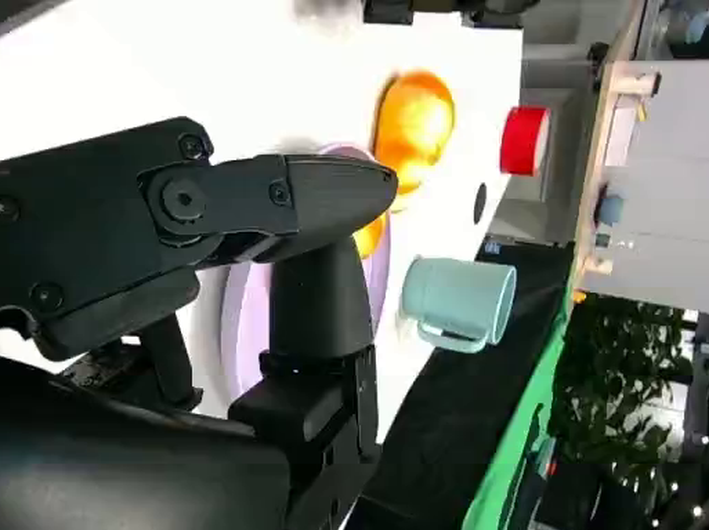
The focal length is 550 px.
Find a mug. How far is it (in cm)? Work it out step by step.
Position in the image: (458, 302)
Endpoints: (400, 298), (510, 312)
Size in pixels = √((510 − 400)² + (312 − 298)²) = 111 px
Real size ≈ 11.5 cm
Depth = focal length × real size / size in pixels = 550 × 11.5 / 111 = 57.0 cm
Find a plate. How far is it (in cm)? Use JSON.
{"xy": [245, 297], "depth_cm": 27.3}
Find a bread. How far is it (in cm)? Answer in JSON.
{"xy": [413, 126], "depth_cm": 39.5}
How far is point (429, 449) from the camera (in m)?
0.96
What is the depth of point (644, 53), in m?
1.86
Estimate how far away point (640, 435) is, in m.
3.96
